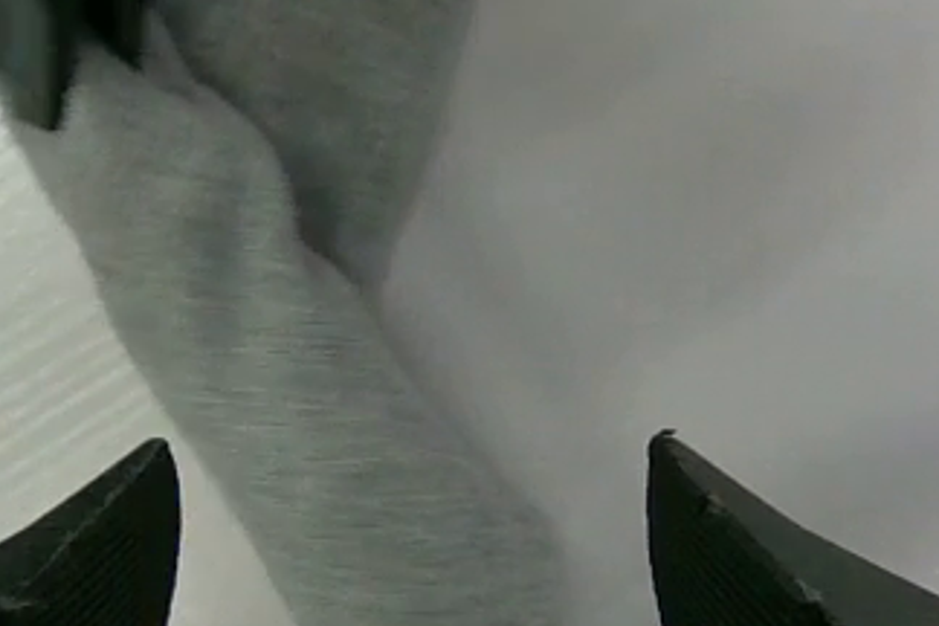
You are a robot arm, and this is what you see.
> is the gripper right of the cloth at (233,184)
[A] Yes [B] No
[A]
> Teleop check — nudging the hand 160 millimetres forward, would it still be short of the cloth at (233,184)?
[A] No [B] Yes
[A]
